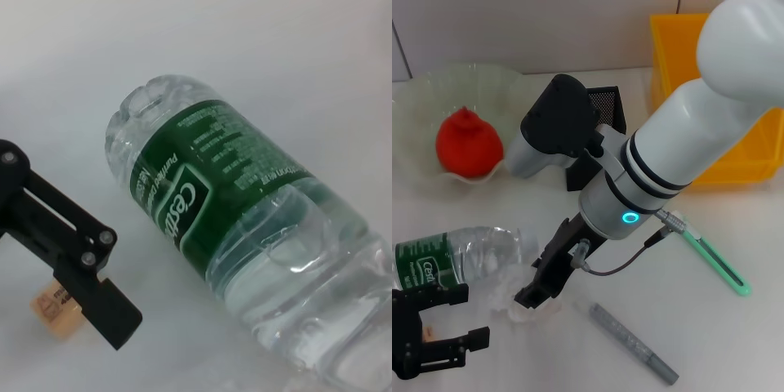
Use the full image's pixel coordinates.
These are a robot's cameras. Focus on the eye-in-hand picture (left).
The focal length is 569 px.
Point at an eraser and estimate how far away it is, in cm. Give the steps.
Position in the image: (60, 311)
Edges: (40, 292), (75, 329)
Apparent span = sqrt((75 - 40)**2 + (329 - 292)**2) = 51 px
Real span ~ 2.4 cm
Distance = focal length * real span / apparent span = 569 * 2.4 / 51 = 26.8 cm
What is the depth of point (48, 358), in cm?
25.7
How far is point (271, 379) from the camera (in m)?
0.229
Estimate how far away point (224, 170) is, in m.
0.210
